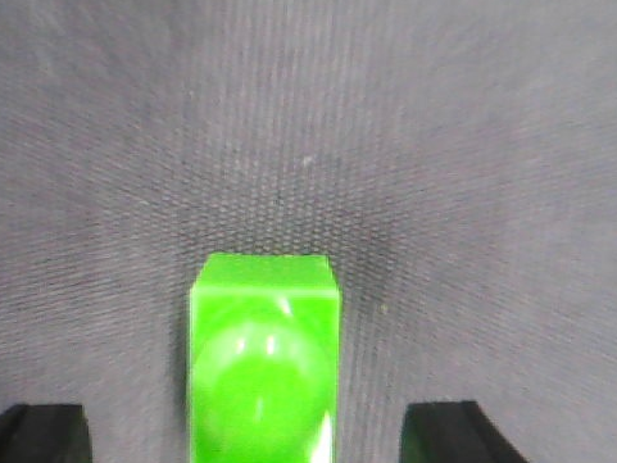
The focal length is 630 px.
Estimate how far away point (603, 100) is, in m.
0.148
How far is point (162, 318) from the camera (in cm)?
16.6
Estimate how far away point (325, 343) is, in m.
0.131
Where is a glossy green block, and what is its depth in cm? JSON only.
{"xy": [266, 312], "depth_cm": 12.9}
